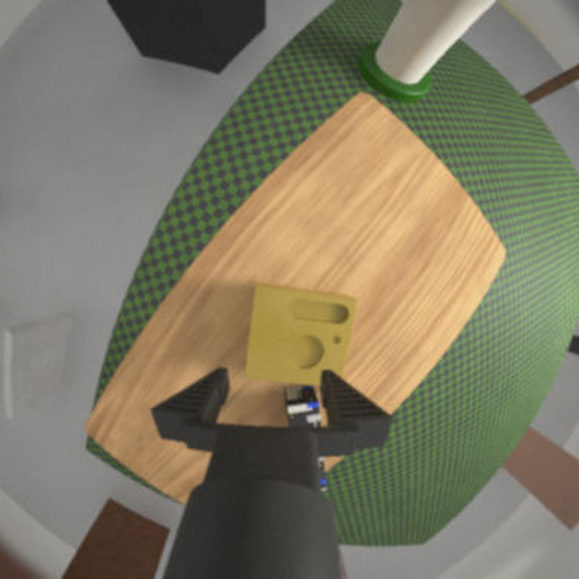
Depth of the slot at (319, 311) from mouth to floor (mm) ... 6
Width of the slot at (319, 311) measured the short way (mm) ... 16
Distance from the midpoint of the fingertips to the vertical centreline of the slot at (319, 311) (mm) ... 53
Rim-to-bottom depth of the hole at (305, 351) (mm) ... 4
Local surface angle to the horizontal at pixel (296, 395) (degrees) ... 90
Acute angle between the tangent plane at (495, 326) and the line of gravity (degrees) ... 90
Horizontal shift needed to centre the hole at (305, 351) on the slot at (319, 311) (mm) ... 35
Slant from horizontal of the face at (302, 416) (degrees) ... 0
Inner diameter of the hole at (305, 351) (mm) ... 30
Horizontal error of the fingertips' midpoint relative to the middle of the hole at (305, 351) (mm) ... 27
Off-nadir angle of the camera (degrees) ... 7
